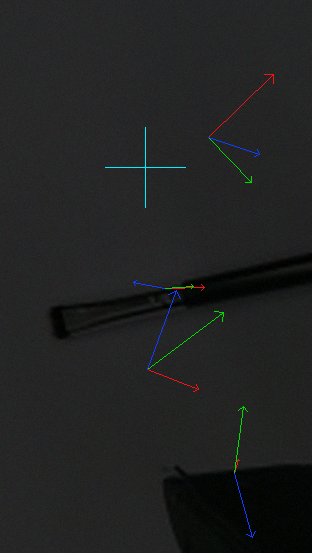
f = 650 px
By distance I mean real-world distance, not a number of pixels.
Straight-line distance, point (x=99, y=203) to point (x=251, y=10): 3 inches.
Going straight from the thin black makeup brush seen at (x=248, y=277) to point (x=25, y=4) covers 5 inches.
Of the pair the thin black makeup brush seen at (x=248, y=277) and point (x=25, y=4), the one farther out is point (x=25, y=4).
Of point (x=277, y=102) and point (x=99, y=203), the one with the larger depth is point (x=99, y=203).
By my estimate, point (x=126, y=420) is 7 inches from the camera.
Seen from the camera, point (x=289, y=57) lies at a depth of 6 inches.
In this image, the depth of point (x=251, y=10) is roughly 7 inches.
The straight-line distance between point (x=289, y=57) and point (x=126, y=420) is 4 inches.
